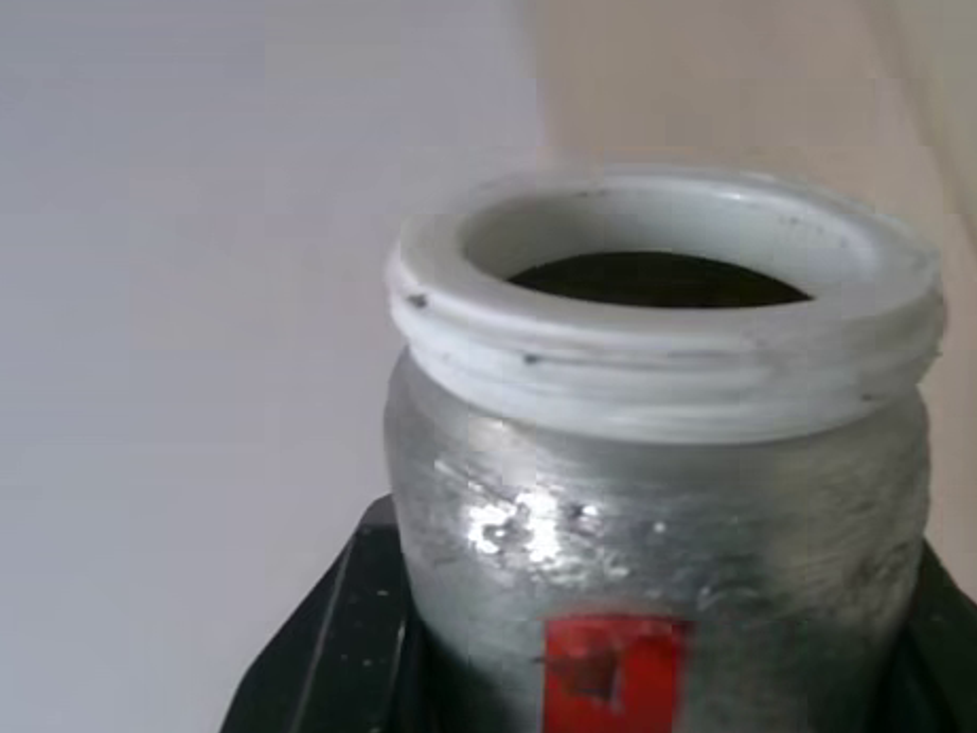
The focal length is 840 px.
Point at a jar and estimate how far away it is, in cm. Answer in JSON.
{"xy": [655, 418], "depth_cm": 5.4}
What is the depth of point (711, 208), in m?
0.07
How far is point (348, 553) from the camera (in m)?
0.07
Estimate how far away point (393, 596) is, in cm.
6.9
